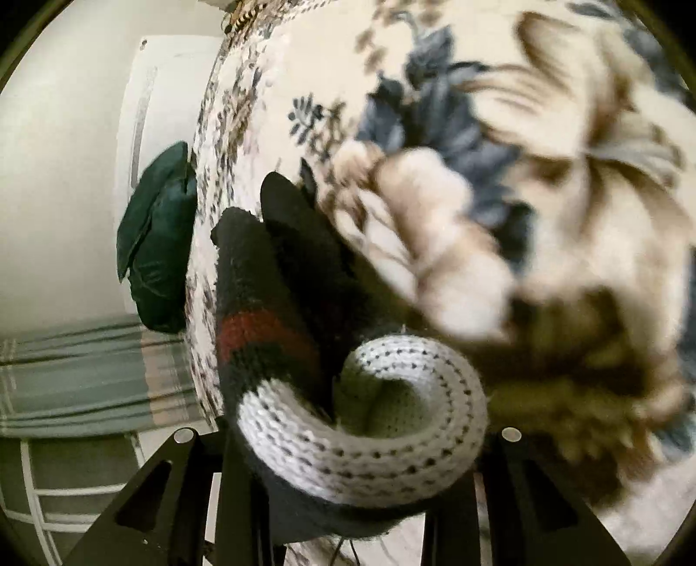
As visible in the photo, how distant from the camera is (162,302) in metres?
0.927

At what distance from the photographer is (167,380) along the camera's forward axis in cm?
137.7

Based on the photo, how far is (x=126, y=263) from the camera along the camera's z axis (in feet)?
2.873

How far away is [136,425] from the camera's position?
3.589 ft

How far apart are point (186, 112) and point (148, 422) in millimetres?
1724

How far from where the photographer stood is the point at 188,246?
81.9cm

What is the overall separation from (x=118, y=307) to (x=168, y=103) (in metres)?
1.393

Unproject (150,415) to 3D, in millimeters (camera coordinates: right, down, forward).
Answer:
(-1169, 715, 1167)

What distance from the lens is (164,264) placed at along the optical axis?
83.1 cm

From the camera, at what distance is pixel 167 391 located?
131.7 cm

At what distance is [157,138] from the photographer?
936 mm

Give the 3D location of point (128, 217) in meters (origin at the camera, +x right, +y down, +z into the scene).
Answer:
(-0.955, -0.338, 0.853)

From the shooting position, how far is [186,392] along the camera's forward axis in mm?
1376

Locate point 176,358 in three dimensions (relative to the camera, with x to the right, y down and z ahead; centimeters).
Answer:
(-115.3, 43.0, 152.6)

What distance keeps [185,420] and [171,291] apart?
2.813 feet
